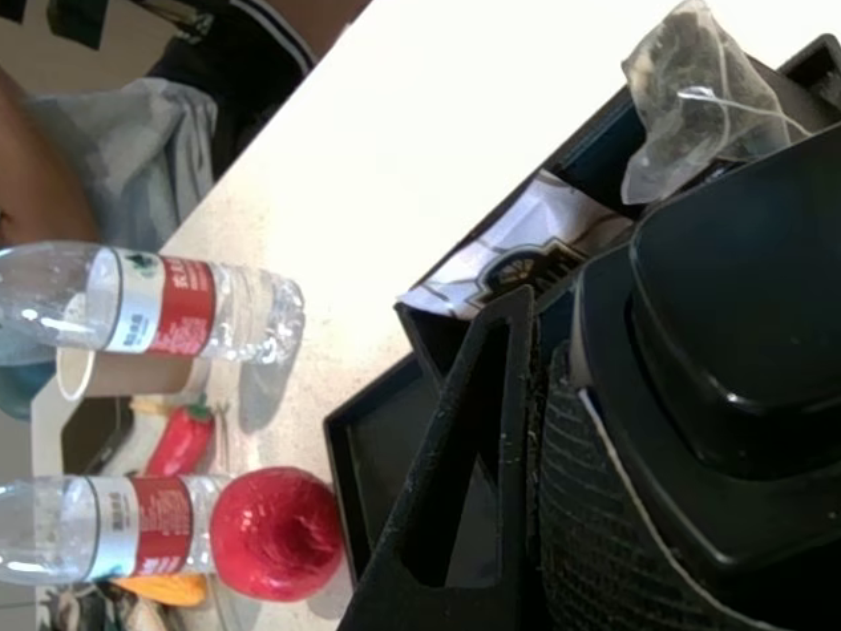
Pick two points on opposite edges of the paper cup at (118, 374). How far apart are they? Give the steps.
Physical size: about 10.8 cm
Opposite edges: (56, 374), (206, 374)
Size in the image = 206 - 56 = 150 px
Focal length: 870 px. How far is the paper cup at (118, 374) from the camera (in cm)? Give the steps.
Depth = focal length * physical size / size in the image = 870 * 10.8 / 150 = 62.6 cm
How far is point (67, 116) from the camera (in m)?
1.052
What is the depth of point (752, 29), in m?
0.347
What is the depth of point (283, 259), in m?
0.610
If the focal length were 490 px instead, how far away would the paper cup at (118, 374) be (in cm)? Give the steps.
Depth = focal length * physical size / size in the image = 490 * 10.8 / 150 = 35.3 cm
